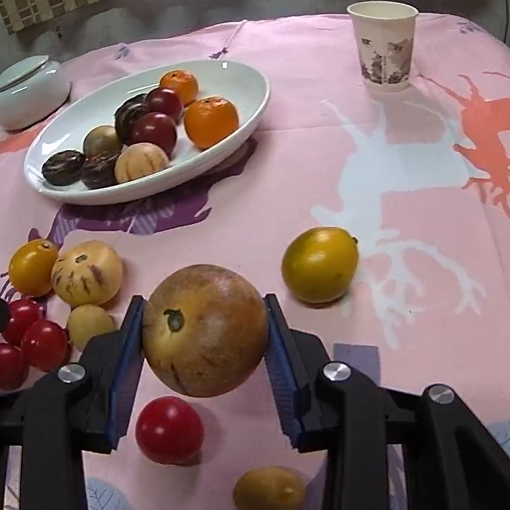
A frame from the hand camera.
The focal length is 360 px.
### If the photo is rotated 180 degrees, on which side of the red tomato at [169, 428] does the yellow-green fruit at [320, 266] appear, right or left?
left

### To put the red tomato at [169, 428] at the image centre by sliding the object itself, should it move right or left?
right

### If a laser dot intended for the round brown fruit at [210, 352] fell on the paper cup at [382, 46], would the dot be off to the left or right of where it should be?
right

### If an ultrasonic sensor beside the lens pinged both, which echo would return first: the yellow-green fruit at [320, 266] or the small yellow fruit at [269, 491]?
the small yellow fruit

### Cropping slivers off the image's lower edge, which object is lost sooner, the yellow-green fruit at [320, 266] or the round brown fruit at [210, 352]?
the round brown fruit

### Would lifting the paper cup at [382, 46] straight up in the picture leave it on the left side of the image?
no

